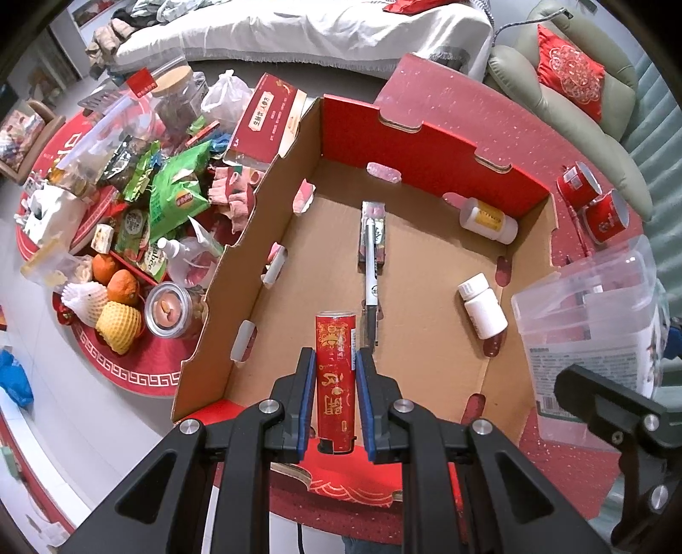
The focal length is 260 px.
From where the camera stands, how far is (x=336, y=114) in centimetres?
20.4

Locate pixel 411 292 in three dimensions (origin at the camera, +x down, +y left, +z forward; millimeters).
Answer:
(1, -72, 240)

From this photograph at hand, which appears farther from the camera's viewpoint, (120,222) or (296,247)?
(120,222)

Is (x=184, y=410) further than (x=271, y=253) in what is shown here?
No

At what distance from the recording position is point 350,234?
0.250 m

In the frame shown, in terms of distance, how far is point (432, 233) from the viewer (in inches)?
10.02

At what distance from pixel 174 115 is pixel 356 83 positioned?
92.2 cm

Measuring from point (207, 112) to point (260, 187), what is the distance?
420mm

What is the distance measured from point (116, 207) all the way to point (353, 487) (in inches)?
20.80

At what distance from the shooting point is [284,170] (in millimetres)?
192

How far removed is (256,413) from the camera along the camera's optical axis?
2.95 inches

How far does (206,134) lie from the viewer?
16.85 inches

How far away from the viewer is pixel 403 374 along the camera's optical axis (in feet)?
0.734

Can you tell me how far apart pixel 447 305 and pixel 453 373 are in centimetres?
6.7

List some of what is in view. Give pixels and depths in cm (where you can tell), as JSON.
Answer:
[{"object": "black pen", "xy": [371, 272], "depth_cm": 22.3}, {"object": "sofa", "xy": [544, 104]}, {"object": "open cardboard box", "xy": [430, 140], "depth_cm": 19.8}]

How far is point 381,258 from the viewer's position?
0.772 feet

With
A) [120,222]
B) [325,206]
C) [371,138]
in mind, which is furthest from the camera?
[120,222]

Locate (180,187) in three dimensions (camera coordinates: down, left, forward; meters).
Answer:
(-0.163, 0.243, 0.338)
